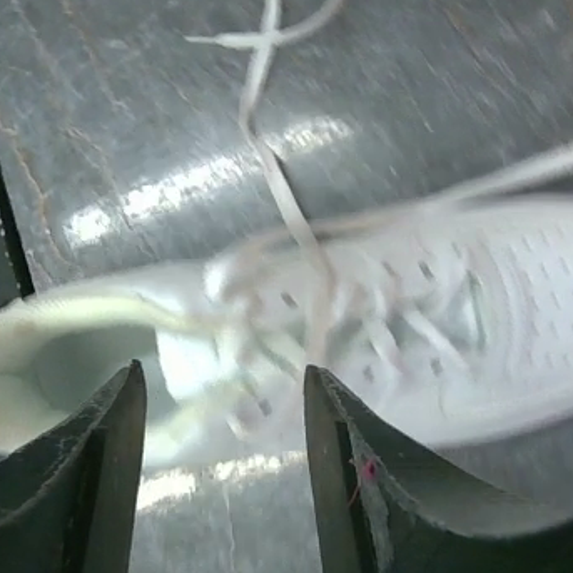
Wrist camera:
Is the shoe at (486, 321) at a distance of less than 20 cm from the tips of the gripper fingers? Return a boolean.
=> True
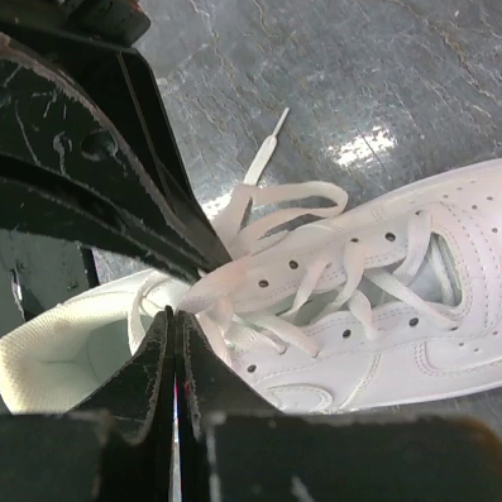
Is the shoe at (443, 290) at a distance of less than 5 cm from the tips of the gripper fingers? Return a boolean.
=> False
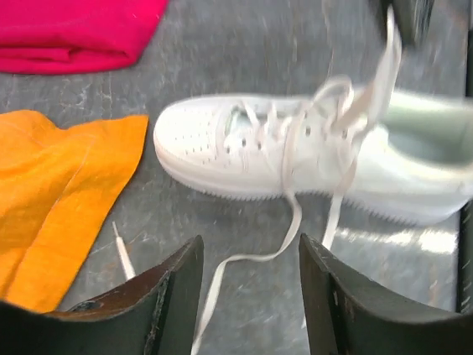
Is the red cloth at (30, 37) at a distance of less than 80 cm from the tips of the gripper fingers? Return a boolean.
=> True
